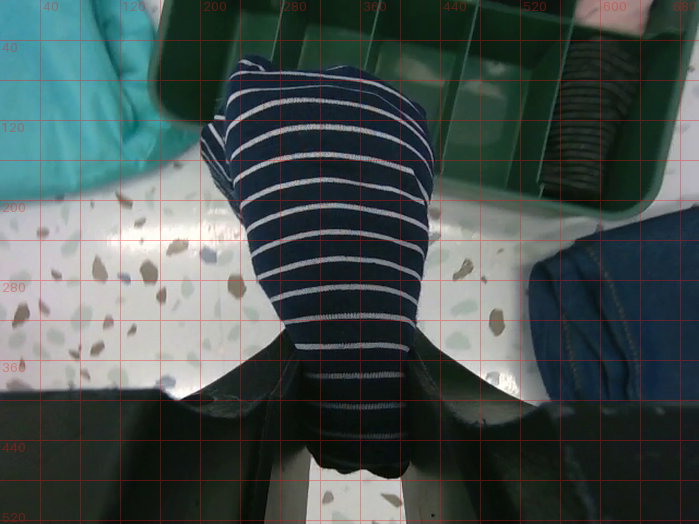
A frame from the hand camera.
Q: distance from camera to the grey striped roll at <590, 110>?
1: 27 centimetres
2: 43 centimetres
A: 1
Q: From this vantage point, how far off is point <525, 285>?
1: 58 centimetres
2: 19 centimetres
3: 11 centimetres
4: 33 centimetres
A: 4
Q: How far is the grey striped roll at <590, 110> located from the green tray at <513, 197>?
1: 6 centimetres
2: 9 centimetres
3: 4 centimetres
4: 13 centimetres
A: 2
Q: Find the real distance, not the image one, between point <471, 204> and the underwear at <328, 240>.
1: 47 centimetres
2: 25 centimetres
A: 2
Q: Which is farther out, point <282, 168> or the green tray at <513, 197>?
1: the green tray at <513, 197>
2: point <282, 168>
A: 1
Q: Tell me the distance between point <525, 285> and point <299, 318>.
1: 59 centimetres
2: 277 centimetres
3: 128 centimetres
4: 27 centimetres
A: 4
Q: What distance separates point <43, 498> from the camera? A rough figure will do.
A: 3 centimetres
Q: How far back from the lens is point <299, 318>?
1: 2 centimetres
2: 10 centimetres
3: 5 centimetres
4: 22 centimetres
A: 2
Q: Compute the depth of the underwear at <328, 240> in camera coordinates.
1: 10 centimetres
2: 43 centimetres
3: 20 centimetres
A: 1
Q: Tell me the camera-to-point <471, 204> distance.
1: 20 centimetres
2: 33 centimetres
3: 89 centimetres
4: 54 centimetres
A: 2
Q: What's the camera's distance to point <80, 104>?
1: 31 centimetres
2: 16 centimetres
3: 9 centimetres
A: 1
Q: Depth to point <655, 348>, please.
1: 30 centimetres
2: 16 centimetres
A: 1
